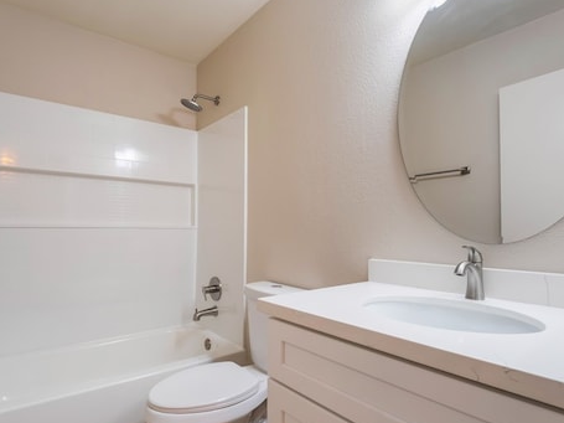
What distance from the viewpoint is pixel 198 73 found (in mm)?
2549

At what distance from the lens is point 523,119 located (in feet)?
3.00

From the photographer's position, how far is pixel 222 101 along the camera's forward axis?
2.24m

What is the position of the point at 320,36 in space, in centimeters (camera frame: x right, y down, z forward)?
(17, -80, 152)

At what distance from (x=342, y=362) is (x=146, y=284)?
191 cm

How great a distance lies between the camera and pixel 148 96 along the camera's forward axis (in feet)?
7.75

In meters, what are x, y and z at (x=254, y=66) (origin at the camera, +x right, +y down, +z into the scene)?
(-0.16, -0.84, 1.92)

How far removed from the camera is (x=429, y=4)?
44.3 inches

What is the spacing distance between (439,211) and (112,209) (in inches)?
77.3

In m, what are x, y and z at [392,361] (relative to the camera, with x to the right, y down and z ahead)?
(0.20, 0.28, 0.57)

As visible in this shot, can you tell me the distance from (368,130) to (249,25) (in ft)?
3.90

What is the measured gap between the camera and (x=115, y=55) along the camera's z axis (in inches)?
88.4

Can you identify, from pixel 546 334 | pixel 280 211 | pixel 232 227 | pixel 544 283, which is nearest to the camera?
pixel 546 334

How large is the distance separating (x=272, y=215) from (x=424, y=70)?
37.9 inches

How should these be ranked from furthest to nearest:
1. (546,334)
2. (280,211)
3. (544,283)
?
(280,211), (544,283), (546,334)

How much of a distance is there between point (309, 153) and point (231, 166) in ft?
2.39

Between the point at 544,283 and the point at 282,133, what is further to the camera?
the point at 282,133

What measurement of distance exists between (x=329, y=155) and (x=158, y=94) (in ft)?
5.27

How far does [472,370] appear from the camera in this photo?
465 mm

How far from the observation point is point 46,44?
2.02 m

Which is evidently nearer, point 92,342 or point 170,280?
point 92,342

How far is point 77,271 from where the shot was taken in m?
1.97
